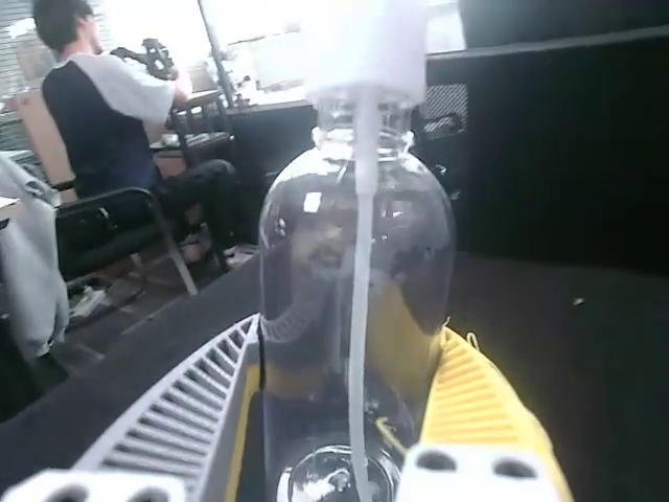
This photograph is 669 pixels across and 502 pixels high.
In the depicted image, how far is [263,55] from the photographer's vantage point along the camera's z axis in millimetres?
2609

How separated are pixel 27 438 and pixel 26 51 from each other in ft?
8.413

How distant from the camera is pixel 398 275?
92 millimetres

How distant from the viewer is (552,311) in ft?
1.293

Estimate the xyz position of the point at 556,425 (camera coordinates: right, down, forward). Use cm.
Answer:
(14.2, 10.9, 28.9)

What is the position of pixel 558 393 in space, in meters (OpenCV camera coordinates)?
(0.154, 0.097, 0.311)

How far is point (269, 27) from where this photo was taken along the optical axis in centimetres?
259.4

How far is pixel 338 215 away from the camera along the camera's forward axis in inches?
3.58

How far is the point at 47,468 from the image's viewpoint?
0.331 meters

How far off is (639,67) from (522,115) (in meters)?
0.122

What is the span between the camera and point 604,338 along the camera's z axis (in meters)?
0.352

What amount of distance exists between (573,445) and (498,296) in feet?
0.556

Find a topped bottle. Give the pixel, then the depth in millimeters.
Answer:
(355, 272), 92 millimeters

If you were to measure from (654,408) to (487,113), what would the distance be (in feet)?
1.297

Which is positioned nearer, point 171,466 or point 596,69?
point 171,466

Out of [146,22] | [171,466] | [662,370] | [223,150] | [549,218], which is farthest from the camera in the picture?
[146,22]

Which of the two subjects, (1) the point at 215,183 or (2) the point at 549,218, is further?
(1) the point at 215,183

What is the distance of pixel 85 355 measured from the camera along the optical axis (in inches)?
67.53
